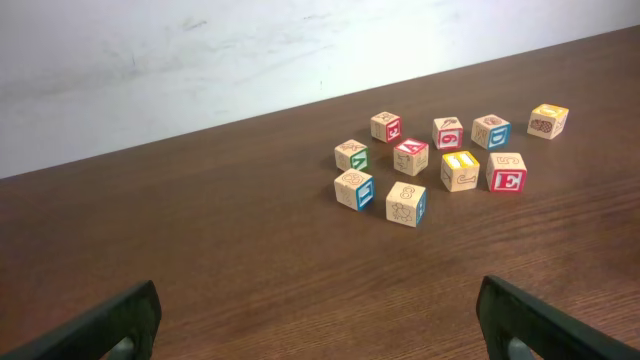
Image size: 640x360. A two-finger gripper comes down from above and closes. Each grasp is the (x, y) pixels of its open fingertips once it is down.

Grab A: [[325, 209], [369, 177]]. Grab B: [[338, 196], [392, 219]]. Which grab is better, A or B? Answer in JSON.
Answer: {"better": "A", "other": "blocked"}

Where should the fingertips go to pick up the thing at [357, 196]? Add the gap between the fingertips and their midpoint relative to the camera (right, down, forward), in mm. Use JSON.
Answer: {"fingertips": [[336, 216], [387, 184]], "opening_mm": 74, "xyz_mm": [46, 20, 355]}

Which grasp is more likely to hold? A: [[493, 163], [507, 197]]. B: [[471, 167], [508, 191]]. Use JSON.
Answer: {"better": "A", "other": "slips"}

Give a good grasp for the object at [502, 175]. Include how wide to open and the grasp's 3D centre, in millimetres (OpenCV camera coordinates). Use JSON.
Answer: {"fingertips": [[482, 163], [513, 198]], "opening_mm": 66, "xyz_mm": [189, -2, 348]}

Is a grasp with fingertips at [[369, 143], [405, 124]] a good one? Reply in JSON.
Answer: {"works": true}

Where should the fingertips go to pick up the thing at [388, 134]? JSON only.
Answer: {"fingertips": [[370, 139], [404, 128]]}

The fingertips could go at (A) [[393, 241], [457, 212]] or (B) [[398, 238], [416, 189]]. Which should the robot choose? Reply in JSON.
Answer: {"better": "B", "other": "slips"}

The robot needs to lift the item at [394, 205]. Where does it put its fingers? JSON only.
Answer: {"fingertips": [[381, 205], [432, 218]]}

